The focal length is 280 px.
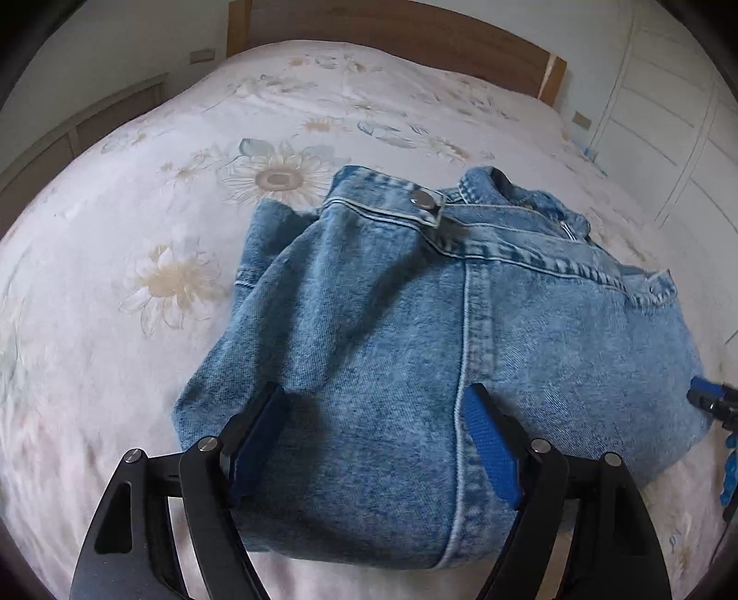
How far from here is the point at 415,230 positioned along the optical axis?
15.3 cm

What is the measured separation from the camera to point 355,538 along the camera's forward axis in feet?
0.261

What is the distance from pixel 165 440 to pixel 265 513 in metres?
0.050

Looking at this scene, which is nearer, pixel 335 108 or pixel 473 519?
pixel 473 519

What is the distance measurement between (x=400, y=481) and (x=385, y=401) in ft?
0.110

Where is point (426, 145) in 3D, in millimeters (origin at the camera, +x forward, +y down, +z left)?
(334, -225, -76)

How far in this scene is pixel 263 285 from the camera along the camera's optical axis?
12.5 cm

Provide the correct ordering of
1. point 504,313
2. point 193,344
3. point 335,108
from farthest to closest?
point 335,108 → point 504,313 → point 193,344

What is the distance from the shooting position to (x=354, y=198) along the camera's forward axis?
156 mm

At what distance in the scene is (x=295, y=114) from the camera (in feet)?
1.193

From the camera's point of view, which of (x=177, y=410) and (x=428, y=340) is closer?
(x=177, y=410)

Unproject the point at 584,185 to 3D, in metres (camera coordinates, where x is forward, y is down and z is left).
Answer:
(0.441, -0.273, -0.463)

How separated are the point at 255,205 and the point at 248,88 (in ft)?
2.082

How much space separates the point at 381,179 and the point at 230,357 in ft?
0.456

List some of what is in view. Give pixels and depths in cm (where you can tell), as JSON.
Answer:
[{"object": "bed", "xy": [139, 231], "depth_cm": 15.3}, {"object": "white wardrobe", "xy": [669, 137]}, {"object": "wooden headboard", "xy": [392, 27]}, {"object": "blue denim jacket", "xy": [392, 300], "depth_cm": 13.8}, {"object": "metal snap button", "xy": [420, 198], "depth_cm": 16.5}]

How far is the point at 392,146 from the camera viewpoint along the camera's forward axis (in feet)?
1.017

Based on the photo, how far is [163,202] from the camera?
0.580 feet

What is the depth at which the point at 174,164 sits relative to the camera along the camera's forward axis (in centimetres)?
22.2
